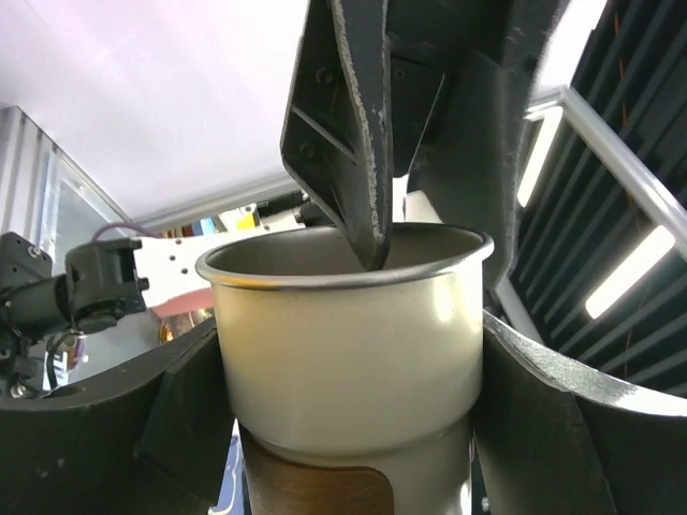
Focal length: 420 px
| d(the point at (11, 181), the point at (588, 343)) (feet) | 12.7 |
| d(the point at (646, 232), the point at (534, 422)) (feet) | 10.7 |
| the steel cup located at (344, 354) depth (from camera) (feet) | 0.3 |
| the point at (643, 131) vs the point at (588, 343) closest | point at (643, 131) |
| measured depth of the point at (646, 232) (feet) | 8.9 |
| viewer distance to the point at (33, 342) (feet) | 1.5 |
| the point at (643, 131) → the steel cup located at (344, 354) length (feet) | 10.7 |
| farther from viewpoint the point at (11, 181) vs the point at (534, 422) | point at (11, 181) |
